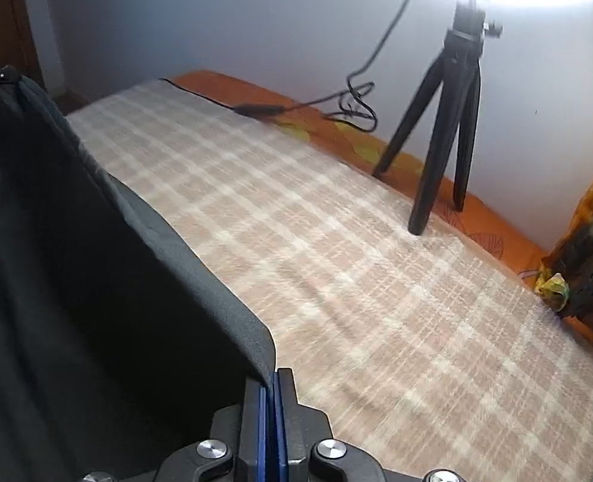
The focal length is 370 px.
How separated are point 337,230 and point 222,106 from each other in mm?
269

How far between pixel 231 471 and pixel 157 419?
133mm

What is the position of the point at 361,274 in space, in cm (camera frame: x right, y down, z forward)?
(5.1, 2.5, 28.4)

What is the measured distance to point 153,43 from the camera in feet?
2.058

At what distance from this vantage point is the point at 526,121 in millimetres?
287

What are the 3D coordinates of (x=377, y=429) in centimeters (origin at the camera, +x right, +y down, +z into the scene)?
(5.2, 11.4, 20.1)

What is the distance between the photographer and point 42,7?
3.487 ft

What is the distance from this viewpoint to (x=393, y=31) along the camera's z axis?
29.7 cm

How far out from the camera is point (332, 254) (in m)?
0.294

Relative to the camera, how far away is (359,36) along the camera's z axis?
32.7 centimetres

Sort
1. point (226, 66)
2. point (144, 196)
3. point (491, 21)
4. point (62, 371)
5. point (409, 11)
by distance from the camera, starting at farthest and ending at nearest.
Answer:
point (226, 66), point (144, 196), point (409, 11), point (491, 21), point (62, 371)

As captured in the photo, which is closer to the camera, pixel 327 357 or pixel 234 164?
pixel 327 357

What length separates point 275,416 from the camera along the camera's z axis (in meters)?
0.090

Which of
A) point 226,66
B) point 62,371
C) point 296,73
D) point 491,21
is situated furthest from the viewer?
point 226,66

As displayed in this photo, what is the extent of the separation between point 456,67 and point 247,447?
0.961ft

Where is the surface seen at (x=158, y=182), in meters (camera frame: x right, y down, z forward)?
(-0.137, -0.062, 0.349)

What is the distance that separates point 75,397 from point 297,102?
412 mm

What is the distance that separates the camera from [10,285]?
0.722 feet

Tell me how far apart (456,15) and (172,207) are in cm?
29.8

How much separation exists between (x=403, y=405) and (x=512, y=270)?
0.183 metres

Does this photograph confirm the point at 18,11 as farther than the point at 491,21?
Yes

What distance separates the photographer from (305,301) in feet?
0.857

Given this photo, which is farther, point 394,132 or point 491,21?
point 394,132
